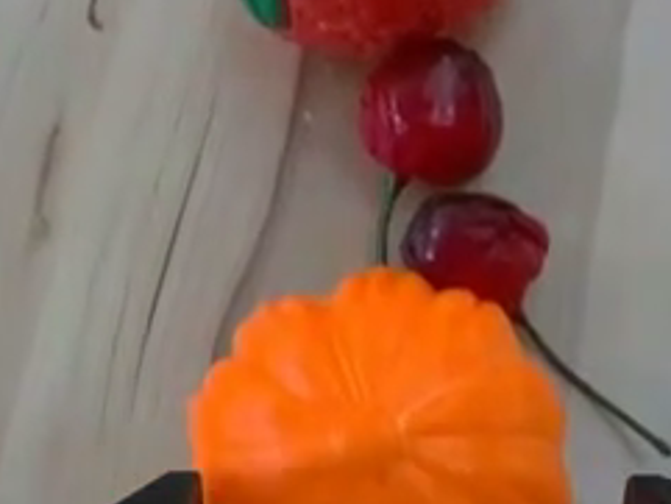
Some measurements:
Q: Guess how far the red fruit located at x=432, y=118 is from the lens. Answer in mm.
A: 138 mm
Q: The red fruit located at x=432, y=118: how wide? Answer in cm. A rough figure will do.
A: 2 cm
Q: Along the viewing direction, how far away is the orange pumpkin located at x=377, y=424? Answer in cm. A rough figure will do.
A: 11 cm
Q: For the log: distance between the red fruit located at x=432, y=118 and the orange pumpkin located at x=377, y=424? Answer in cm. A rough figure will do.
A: 6 cm
